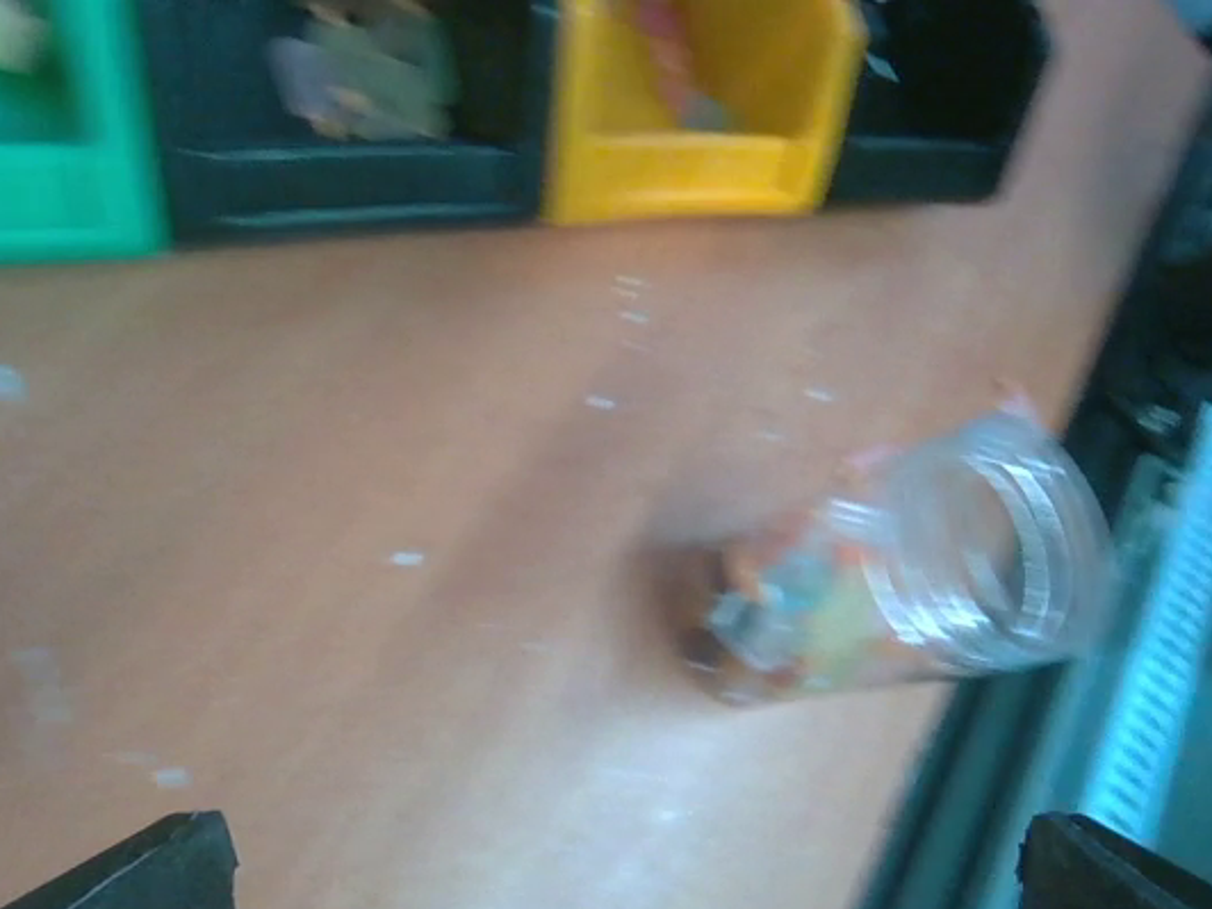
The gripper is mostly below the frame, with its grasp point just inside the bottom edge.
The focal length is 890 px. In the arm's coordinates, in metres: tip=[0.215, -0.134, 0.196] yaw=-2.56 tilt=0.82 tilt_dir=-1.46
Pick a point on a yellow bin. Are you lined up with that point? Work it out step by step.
Yellow bin: pixel (775, 58)
Spot straight below the gripper: (351, 830)
Gap right in the image ≈ 0.130 m
Gap up in the image ≈ 0.288 m
Image right, in the arm's axes = (cos(yaw), sin(yaw)) = (cos(-2.56), sin(-2.56)) = (-0.836, -0.549)
Image up, in the arm's axes = (-sin(yaw), cos(yaw)) = (0.549, -0.836)
Move = gap right · image right + gap up · image up = 0.130 · (-0.836, -0.549) + 0.288 · (0.549, -0.836) = (0.049, -0.312) m
Goal = tip + move = (0.215, -0.134) + (0.049, -0.312) = (0.264, -0.446) m
Length of the move = √(0.049² + (-0.312)²) = 0.316 m
Lined up (within 0.02 m)? 0.316 ≥ 0.02, so no
